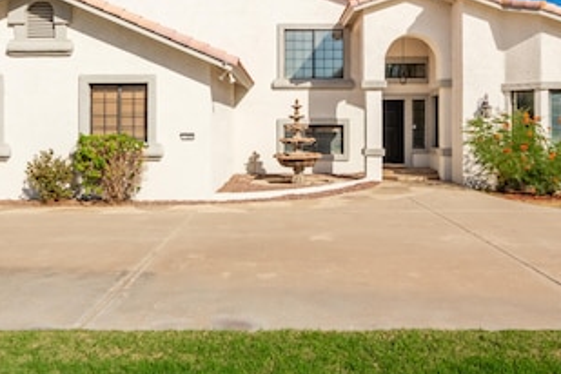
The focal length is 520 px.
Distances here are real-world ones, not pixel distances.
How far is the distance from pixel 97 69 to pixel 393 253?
27.3 ft

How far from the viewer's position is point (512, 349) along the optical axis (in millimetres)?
4009

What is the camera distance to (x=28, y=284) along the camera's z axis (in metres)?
5.86

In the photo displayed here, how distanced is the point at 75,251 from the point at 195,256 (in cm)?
174

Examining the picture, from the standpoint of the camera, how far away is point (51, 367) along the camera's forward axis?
3.80 meters

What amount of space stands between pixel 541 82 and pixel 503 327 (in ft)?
35.1

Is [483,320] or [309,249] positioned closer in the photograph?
[483,320]

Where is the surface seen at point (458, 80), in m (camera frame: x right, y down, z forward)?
(4.95, -3.00, 14.18)

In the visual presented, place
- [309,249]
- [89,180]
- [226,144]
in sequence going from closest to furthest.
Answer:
1. [309,249]
2. [89,180]
3. [226,144]

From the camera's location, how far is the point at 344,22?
16.0 m

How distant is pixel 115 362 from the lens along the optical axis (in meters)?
3.88

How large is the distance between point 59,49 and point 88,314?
873cm

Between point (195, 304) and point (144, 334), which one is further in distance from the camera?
point (195, 304)

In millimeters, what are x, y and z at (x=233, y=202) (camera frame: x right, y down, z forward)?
(-1075, 291, 12012)

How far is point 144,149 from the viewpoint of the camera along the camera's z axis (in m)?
12.0

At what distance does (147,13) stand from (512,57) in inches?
439

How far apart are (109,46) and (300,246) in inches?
288

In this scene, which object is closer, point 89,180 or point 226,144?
point 89,180

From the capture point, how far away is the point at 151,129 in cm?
1209

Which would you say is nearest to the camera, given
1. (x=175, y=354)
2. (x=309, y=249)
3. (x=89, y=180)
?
(x=175, y=354)

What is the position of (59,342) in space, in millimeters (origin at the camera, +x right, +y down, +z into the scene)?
(-1706, 1166, 4213)

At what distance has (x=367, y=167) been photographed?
592 inches

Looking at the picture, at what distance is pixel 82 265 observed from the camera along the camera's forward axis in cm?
661
